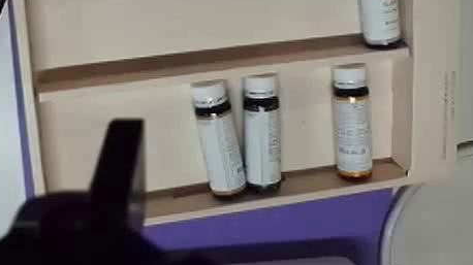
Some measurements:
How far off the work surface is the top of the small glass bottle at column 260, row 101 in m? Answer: The top of the small glass bottle at column 260, row 101 is 0.024 metres above the work surface.
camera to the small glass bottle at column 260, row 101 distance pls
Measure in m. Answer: The camera is separated from the small glass bottle at column 260, row 101 by 0.485 metres.
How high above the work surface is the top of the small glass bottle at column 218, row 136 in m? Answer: The top of the small glass bottle at column 218, row 136 is 0.024 metres above the work surface.
